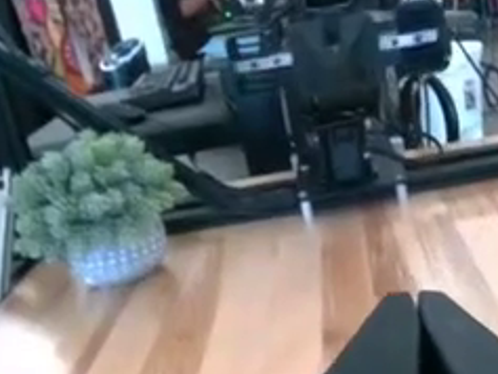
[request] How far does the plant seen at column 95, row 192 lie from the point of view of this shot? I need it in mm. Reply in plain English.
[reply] The plant seen at column 95, row 192 sits 605 mm from the camera.
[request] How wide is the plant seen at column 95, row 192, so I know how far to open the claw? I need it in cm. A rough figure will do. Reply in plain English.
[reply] Edge to edge, the plant seen at column 95, row 192 spans 14 cm.
